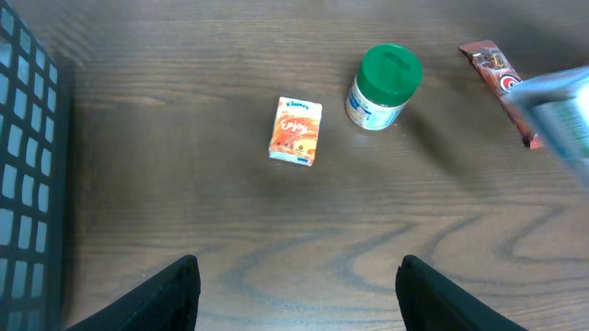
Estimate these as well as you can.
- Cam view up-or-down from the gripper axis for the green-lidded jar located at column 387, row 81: up
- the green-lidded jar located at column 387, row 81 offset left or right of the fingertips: right by 0.095 metres
